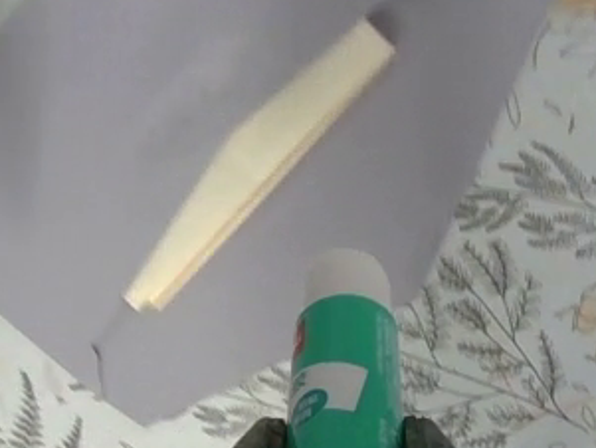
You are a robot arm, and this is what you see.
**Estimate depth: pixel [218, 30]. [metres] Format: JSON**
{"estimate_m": 0.303}

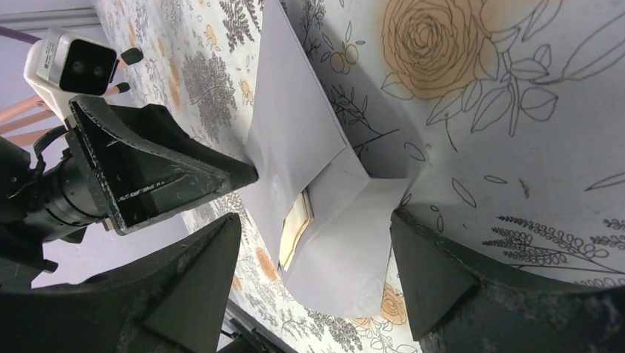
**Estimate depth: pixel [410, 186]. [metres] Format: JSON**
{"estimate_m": 0.137}

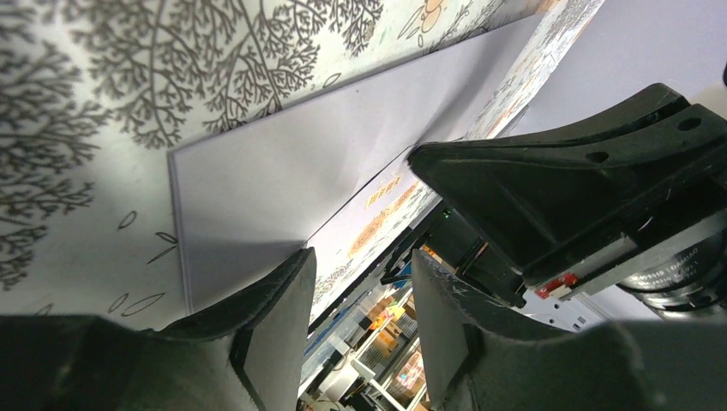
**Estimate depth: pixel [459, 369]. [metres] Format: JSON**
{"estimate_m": 0.065}

